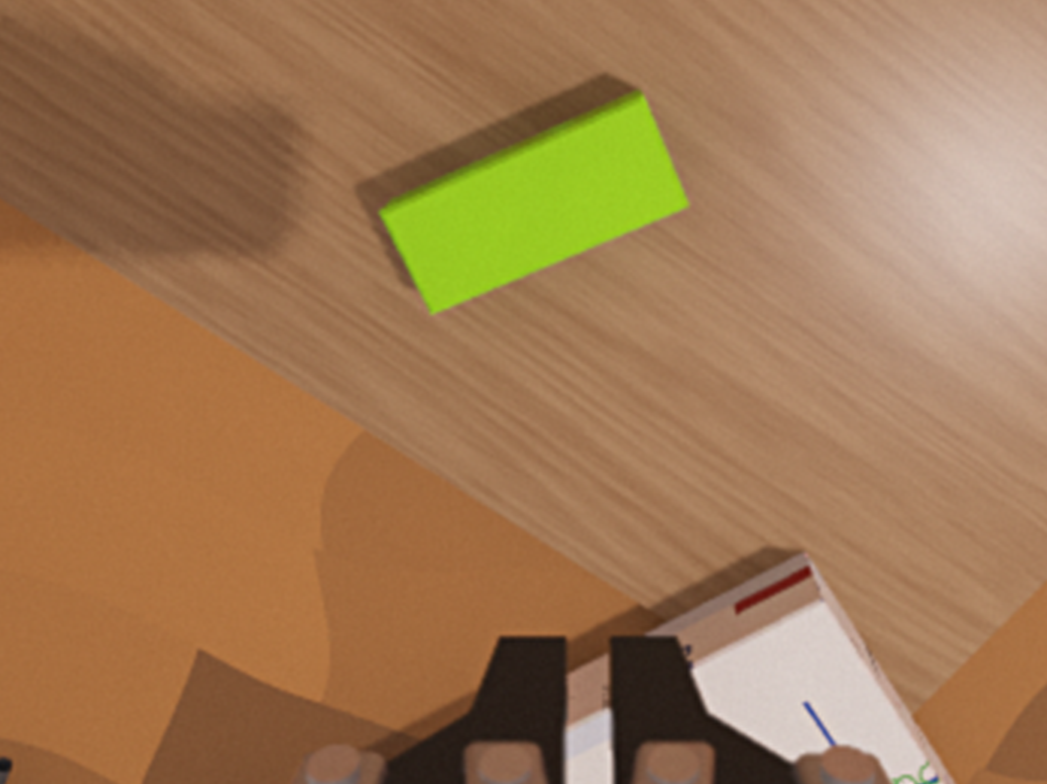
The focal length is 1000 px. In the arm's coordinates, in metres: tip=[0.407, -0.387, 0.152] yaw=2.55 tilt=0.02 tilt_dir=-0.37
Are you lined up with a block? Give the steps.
Block: at (534, 204)
Where the gripper would land: (594, 326)
Gap right in the image ≈ -0.012 m
Gap up in the image ≈ 0.030 m
Image right, in the arm's axes = (cos(yaw), sin(yaw)) = (cos(2.55), sin(2.55)) = (-0.830, 0.558)
Image up, in the arm's axes = (-sin(yaw), cos(yaw)) = (-0.558, -0.830)
Move = gap right × image right + gap up × image up = -0.012 × (-0.830, 0.558) + 0.030 × (-0.558, -0.830) = (-0.007, -0.032) m
Target = tip + move = (0.407, -0.387) + (-0.007, -0.032) = (0.400, -0.419) m
Distance to move = √((-0.007)² + (-0.032)²) = 0.033 m
Lined up (within 0.02 m)? 0.033 ≥ 0.02, so no
